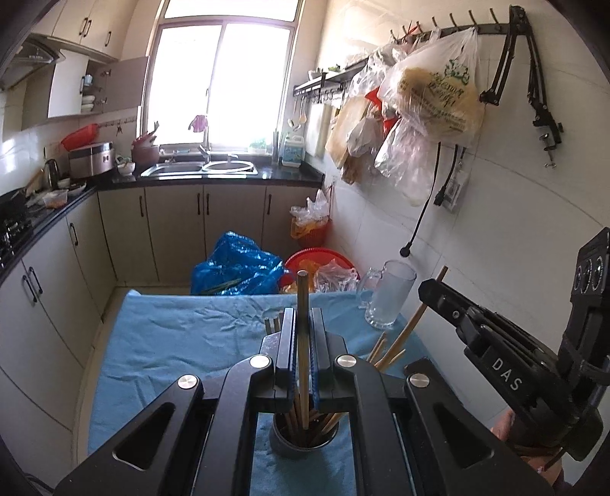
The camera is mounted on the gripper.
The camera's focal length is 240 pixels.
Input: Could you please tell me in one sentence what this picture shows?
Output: A black gripper holds a wooden stick above a dark cup of similar sticks on a blue-covered table in a kitchen.
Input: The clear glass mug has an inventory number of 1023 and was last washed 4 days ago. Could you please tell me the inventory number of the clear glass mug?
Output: The inventory number of the clear glass mug is 1023.
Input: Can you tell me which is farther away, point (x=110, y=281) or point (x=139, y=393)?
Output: Between point (x=110, y=281) and point (x=139, y=393), the greater distance from the camera belongs to point (x=110, y=281).
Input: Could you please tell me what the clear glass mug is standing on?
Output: The clear glass mug is standing on the blue-covered table.
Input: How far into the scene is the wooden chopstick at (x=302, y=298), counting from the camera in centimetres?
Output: The estimated depth of the wooden chopstick at (x=302, y=298) from the camera is 11.4 centimeters.
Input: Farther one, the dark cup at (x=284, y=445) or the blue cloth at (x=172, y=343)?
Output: Of the pair the dark cup at (x=284, y=445) and the blue cloth at (x=172, y=343), the one farther out is the blue cloth.
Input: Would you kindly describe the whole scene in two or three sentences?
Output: This is a kitchen with pale cabinets, a dark countertop and a sink beneath a bright window. In the foreground, a black gripper is over a table covered in blue cloth, where a dark cup of wooden sticks and a clear glass mug stand. Plastic bags hang from a rack on the right wall, and a blue plastic bag sits beyond the table.
